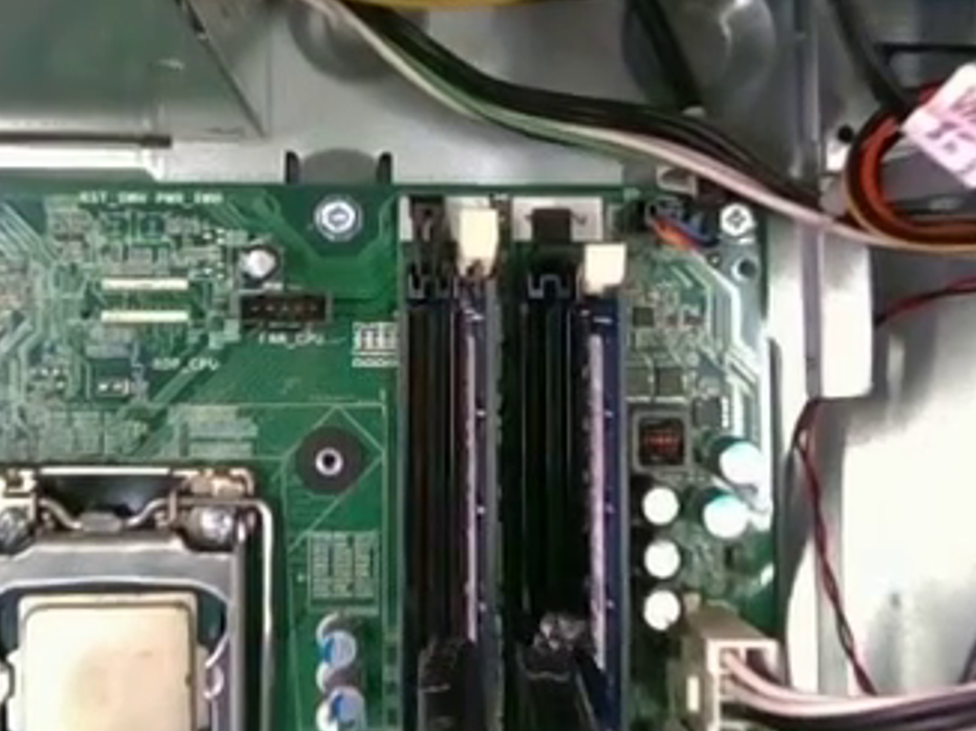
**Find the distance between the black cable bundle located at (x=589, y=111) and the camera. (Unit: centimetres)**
The depth is 21.4 cm.

